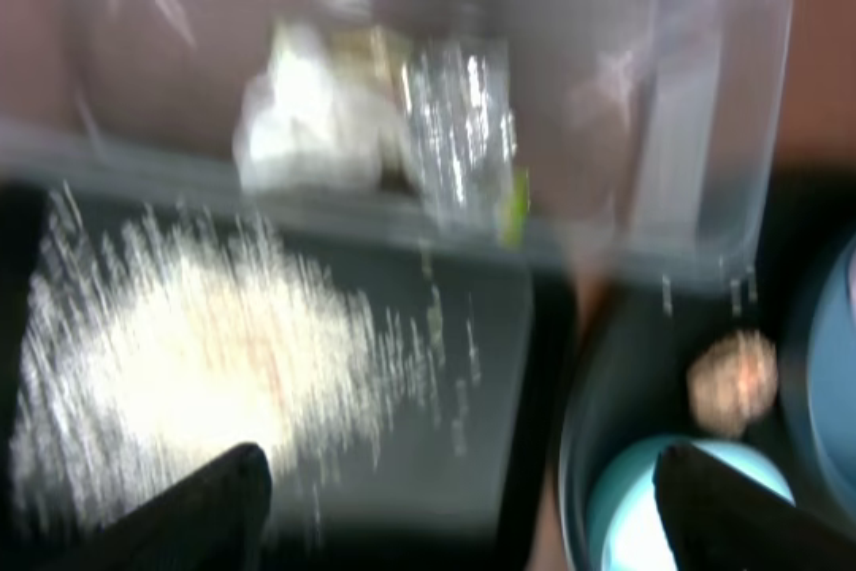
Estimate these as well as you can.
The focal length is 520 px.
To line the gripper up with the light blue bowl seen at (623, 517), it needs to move 9 centimetres right.
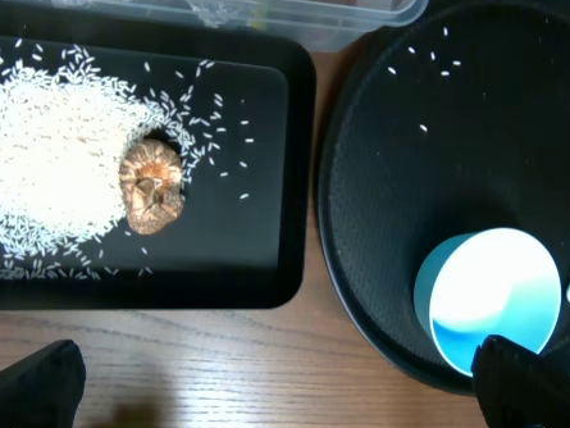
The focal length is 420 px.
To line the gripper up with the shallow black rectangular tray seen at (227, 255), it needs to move 4 centimetres left.
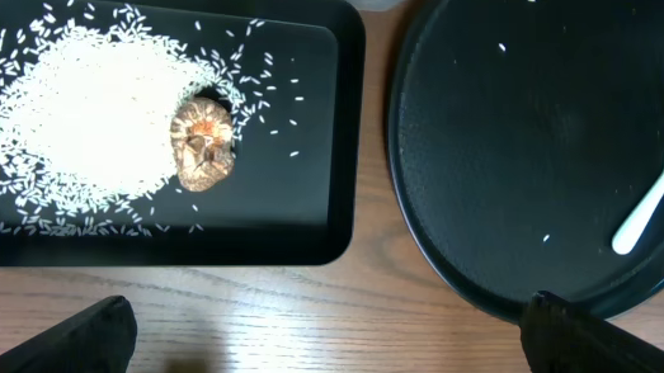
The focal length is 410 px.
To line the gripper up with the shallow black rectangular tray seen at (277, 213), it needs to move 4 centimetres left.
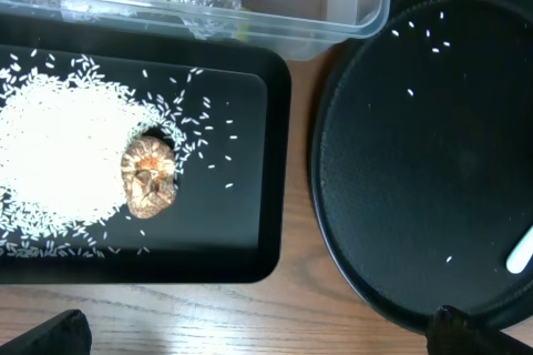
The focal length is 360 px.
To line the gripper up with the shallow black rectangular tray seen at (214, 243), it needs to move 4 centimetres left.
